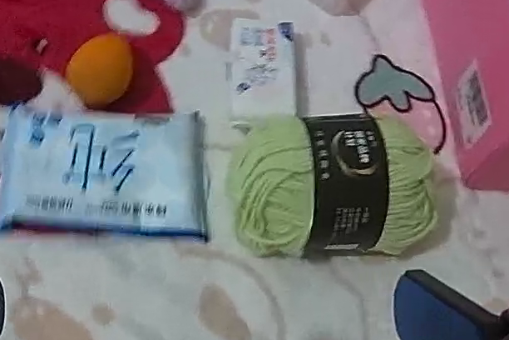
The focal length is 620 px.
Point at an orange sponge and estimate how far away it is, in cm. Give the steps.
Position in the image: (101, 68)
Edges: (70, 88), (132, 53)
Size in the image = sqrt((132 - 70)**2 + (88 - 53)**2) = 71 px
True size ~ 4.5 cm
Distance = focal length * true size / size in the image = 620 * 4.5 / 71 = 39.3 cm
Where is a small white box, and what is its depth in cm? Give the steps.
Position in the image: (264, 61)
Edges: (229, 74), (299, 65)
Size in the image = sqrt((299 - 229)**2 + (74 - 65)**2) = 71 px
True size ~ 4.8 cm
Distance = focal length * true size / size in the image = 620 * 4.8 / 71 = 41.9 cm
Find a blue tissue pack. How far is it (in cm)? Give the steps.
Position in the image: (102, 177)
Edges: (0, 169), (204, 176)
Size in the image = sqrt((204 - 0)**2 + (176 - 169)**2) = 204 px
True size ~ 12.2 cm
Distance = focal length * true size / size in the image = 620 * 12.2 / 204 = 37.1 cm
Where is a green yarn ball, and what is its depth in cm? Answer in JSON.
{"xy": [332, 185], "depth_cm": 31.4}
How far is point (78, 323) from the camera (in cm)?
32.6
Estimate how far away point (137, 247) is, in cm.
35.4
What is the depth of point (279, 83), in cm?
40.2
